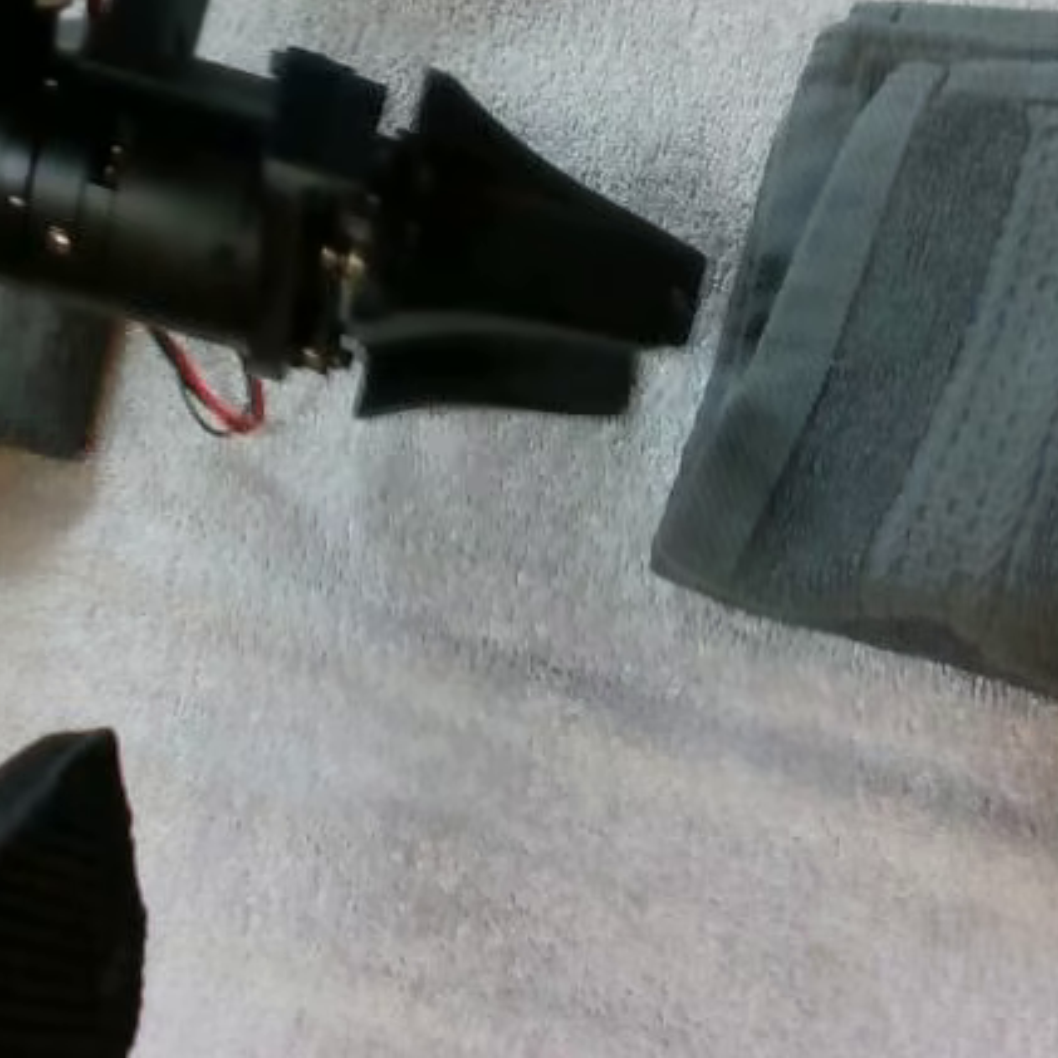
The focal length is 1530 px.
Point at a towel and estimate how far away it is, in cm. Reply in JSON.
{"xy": [1031, 355], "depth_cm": 32.7}
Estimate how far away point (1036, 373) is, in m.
0.324
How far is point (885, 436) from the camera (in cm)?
33.3
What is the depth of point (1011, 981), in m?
0.324
